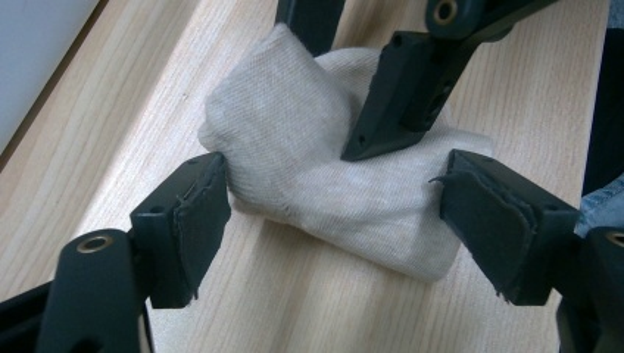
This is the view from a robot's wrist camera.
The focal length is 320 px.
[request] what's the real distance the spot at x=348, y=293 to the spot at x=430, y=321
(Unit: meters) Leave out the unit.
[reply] 0.029
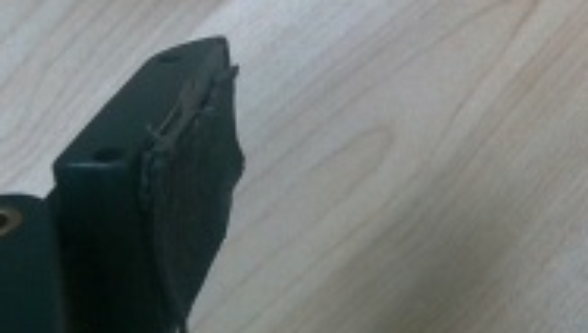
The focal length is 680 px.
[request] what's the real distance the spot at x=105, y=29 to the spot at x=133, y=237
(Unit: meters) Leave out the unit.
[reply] 0.097
